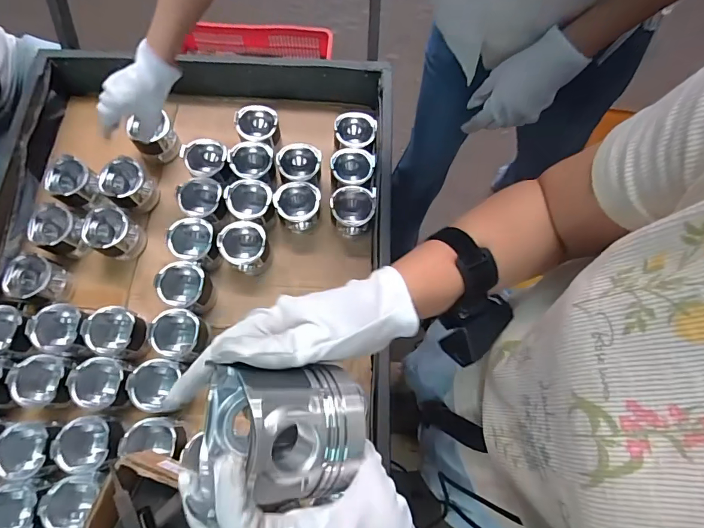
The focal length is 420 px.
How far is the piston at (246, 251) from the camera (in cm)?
80.4
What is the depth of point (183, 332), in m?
0.709
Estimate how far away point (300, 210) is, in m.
0.797
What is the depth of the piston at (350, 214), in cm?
83.6
